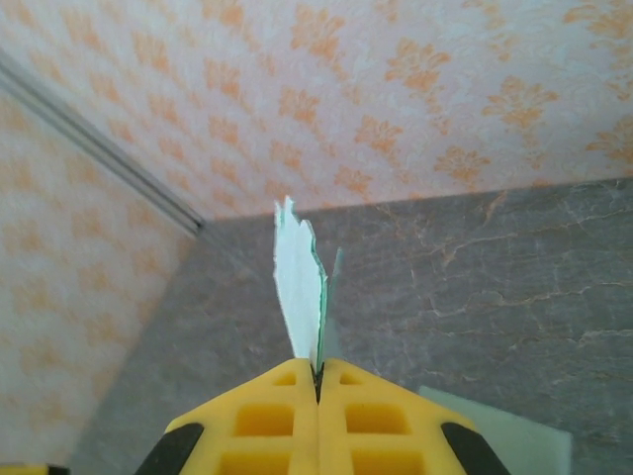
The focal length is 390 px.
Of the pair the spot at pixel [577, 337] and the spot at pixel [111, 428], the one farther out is the spot at pixel [111, 428].
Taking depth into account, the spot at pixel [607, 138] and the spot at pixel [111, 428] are 688 mm apart.
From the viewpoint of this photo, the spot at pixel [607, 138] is 324 mm away.
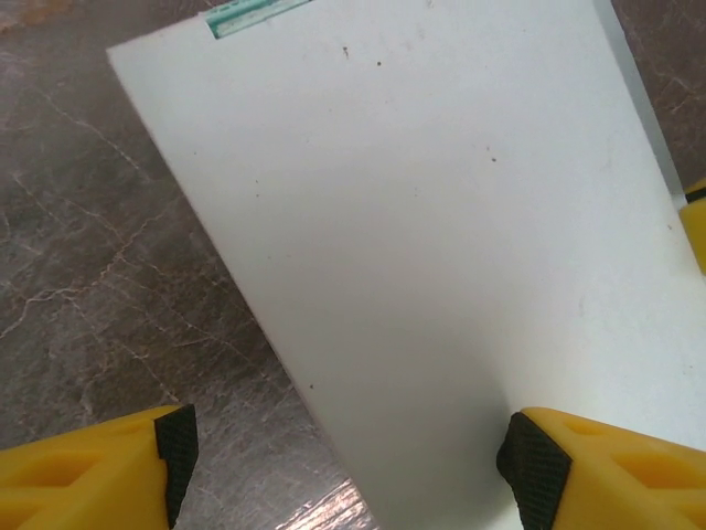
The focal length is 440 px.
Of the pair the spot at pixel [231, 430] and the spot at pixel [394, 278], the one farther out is the spot at pixel [231, 430].
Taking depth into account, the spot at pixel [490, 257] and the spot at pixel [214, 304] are 71 mm apart.
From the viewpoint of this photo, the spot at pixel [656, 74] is 159 mm away.
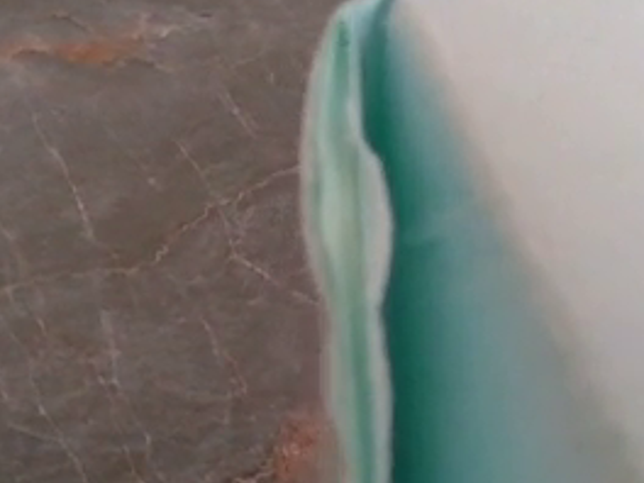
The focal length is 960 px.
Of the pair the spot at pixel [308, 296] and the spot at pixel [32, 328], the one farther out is the spot at pixel [308, 296].
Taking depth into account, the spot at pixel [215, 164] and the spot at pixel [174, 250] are 25 mm apart.
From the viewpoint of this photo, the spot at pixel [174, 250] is 202 mm away.
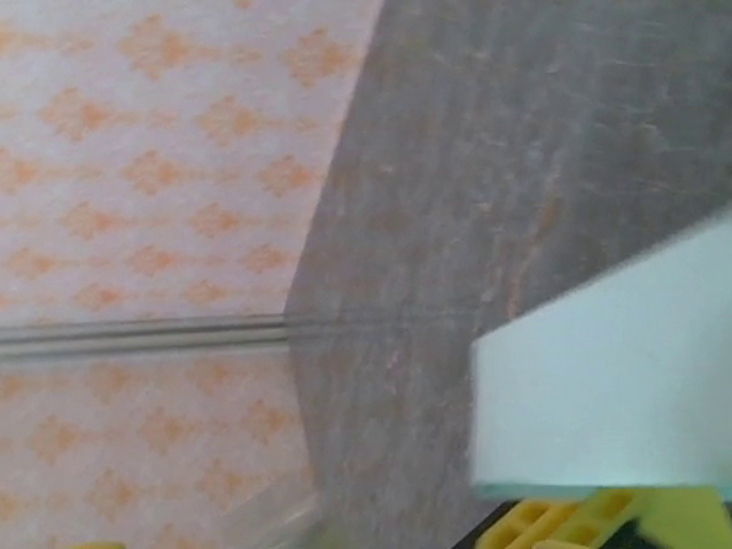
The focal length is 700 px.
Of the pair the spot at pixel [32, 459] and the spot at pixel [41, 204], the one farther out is the spot at pixel [32, 459].
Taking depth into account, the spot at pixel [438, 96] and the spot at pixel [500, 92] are 73 mm apart.
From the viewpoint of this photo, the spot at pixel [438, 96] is 431 mm away.
